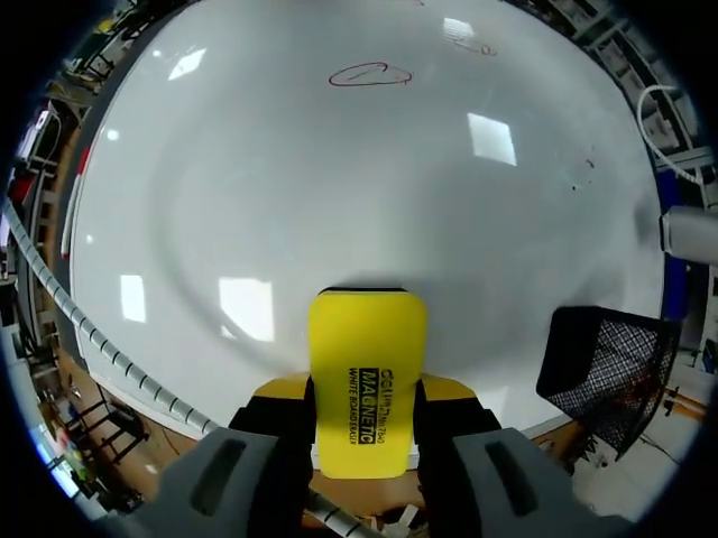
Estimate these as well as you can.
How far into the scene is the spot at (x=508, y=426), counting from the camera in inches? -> Roughly 5.2 inches.
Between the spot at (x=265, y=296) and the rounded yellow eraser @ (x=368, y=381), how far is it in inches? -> ~2.8 inches
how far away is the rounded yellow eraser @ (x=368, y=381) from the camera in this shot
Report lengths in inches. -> It's roughly 3.5 inches from the lens.
